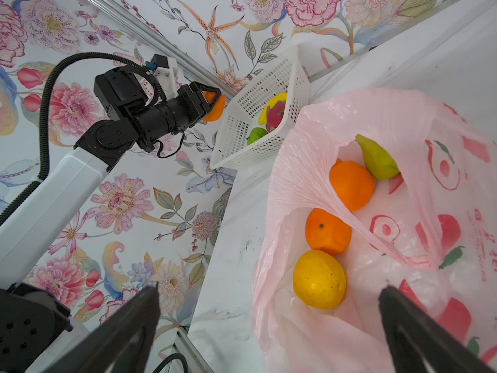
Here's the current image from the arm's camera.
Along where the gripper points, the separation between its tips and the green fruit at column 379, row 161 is 246mm.
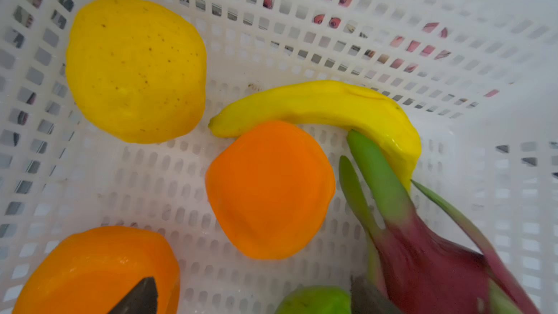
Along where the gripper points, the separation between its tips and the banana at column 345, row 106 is 99mm.
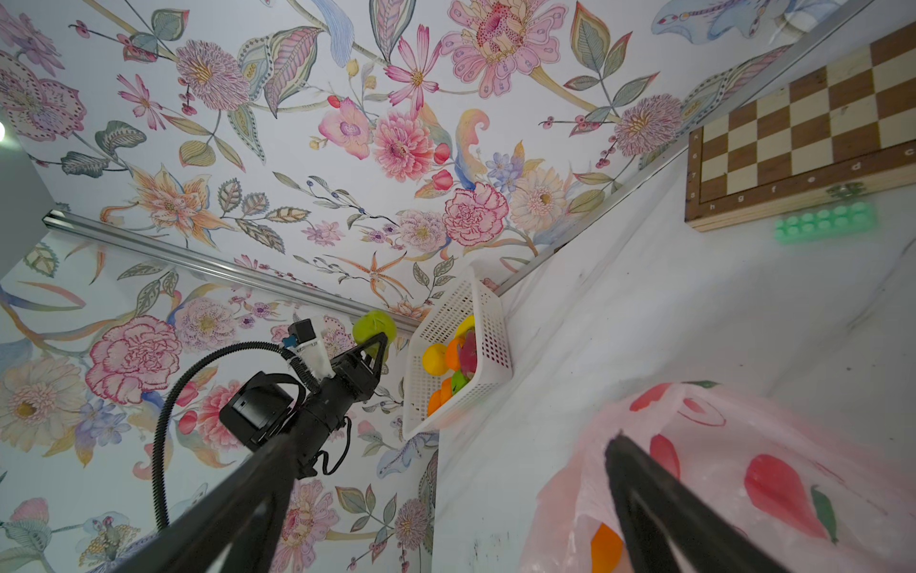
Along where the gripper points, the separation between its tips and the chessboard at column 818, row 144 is 249mm.
